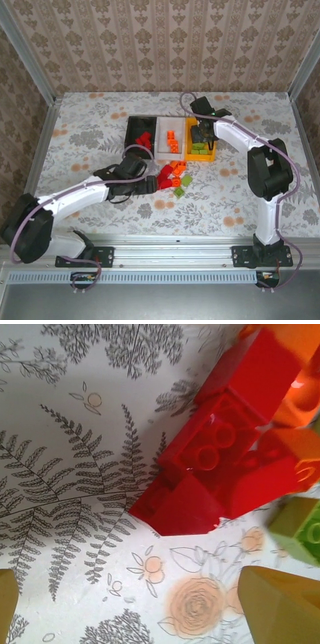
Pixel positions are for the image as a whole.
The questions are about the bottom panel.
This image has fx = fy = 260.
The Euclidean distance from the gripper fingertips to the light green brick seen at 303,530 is 13.0 centimeters.
